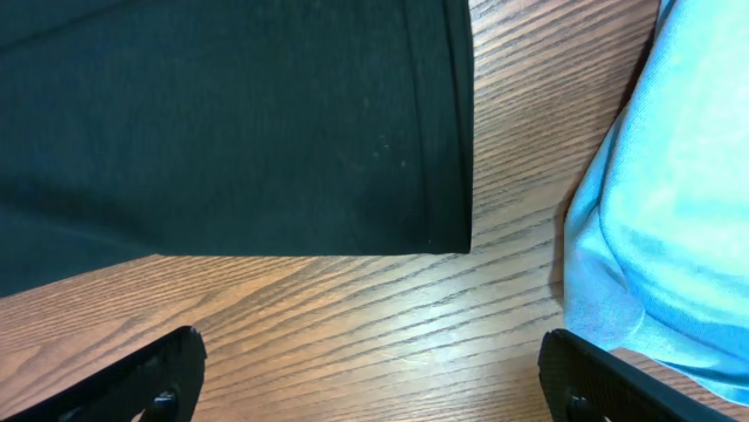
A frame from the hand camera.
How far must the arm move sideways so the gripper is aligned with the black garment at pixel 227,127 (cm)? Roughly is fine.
Left by 8 cm.
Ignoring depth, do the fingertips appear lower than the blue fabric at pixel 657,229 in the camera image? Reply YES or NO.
YES.
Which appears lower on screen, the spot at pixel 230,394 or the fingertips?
The spot at pixel 230,394.
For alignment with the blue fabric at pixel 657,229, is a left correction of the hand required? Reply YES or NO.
NO.
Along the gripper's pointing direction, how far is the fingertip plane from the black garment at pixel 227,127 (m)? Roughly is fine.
~0.14 m.
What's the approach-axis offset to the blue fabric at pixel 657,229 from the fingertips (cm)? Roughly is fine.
~8 cm.
